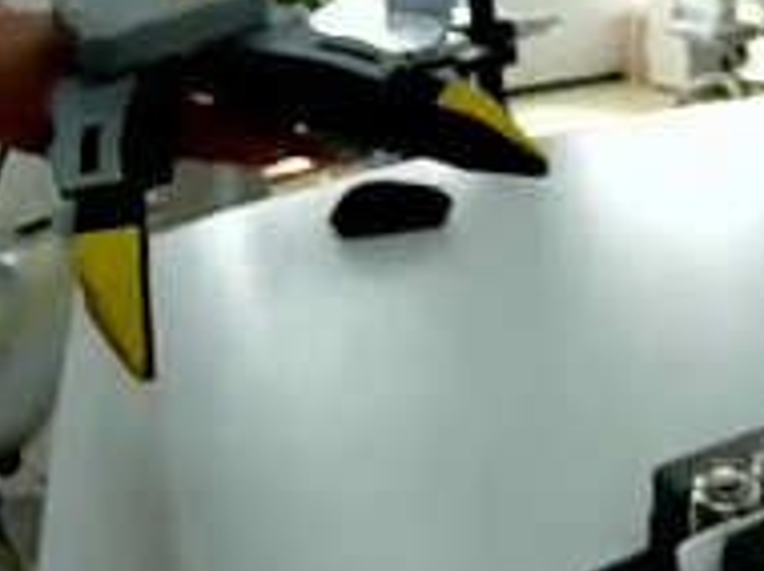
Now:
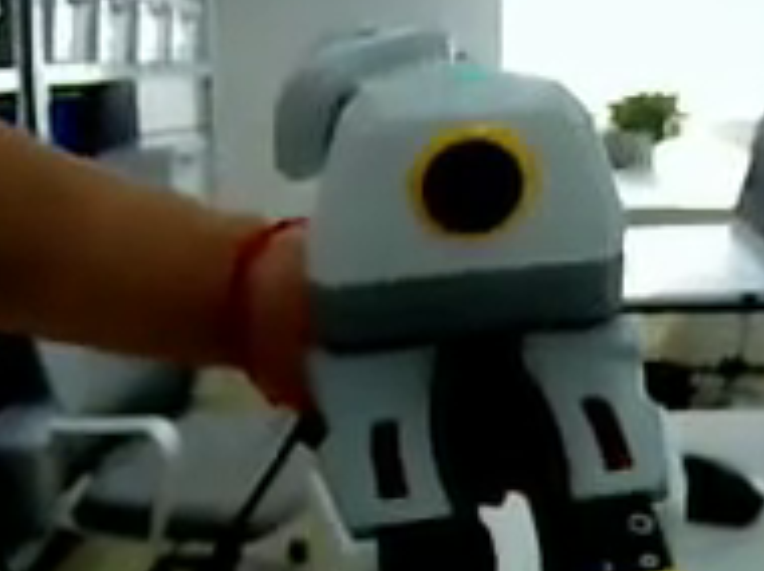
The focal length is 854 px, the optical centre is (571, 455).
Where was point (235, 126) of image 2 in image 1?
out of view
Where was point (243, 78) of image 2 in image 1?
out of view
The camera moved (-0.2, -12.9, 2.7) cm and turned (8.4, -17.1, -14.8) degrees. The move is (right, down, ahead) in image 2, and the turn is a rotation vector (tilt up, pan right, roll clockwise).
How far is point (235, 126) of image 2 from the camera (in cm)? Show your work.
In image 1: out of view, so can't triangulate
Estimated depth: about 411.8 cm
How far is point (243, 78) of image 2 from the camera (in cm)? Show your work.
In image 1: out of view, so can't triangulate
Estimated depth: about 402.4 cm
